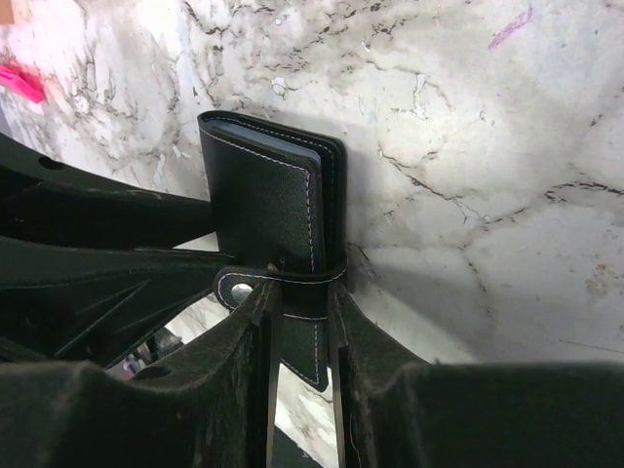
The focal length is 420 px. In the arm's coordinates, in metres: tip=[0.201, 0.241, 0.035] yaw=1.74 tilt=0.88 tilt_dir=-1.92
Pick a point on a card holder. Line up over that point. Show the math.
Card holder: at (274, 165)
Spot straight below the gripper: (306, 288)
Offset right in the image ≈ -0.016 m
Offset up in the image ≈ 0.041 m
Image right, in the arm's axes = (cos(yaw), sin(yaw)) = (cos(1.74), sin(1.74)) = (-0.168, 0.986)
Image up, in the arm's axes = (-sin(yaw), cos(yaw)) = (-0.986, -0.168)
Move = offset right × image right + offset up × image up = -0.016 × (-0.168, 0.986) + 0.041 × (-0.986, -0.168) = (-0.038, -0.023) m
Target = tip + move = (0.201, 0.241) + (-0.038, -0.023) = (0.163, 0.218) m
Distance to move = √((-0.038)² + (-0.023)²) = 0.044 m
Lined up before the move (within 0.02 m)? 0.044 ≥ 0.02, so no
